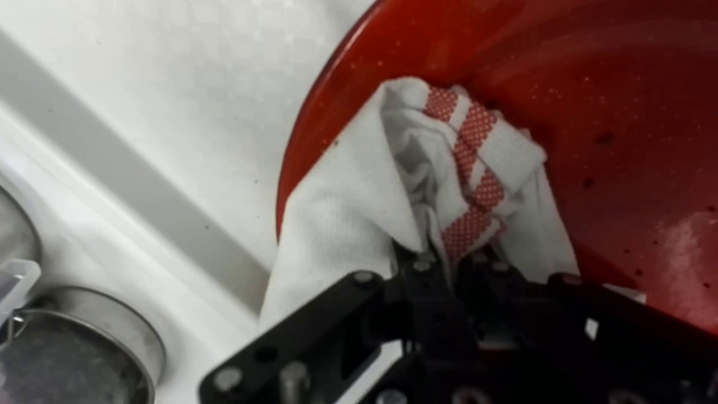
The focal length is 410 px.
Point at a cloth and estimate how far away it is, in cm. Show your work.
Location: (427, 175)
Opposite edges: (285, 210), (542, 168)
Size in pixels = sqrt((542 - 285)^2 + (210 - 168)^2) = 260 px
Physical size: about 9.6 cm
Depth = focal length * physical size / size in pixels = 410 * 9.6 / 260 = 15.1 cm
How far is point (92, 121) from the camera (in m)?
0.18
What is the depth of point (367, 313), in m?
0.11
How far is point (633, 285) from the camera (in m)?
0.19
